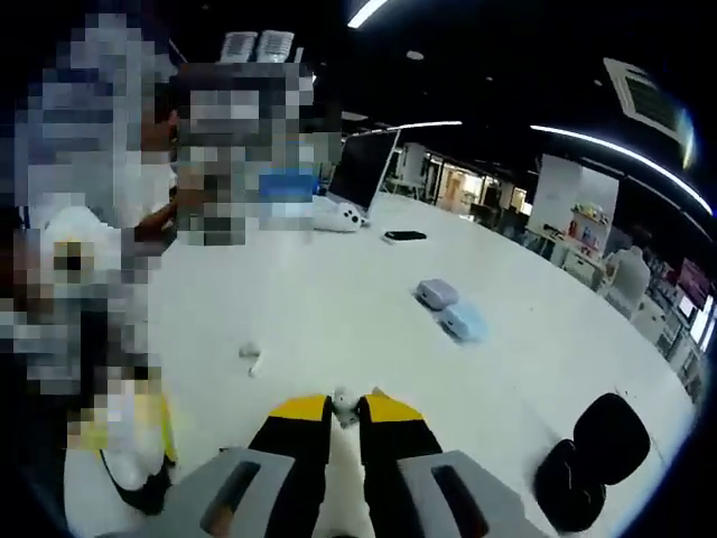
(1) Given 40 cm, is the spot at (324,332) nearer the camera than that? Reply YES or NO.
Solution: YES.
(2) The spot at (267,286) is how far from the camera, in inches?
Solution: 10.6
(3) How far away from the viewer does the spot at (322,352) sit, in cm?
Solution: 19.0
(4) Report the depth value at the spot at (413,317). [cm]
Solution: 25.4
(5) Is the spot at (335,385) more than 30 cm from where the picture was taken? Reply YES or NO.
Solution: NO.
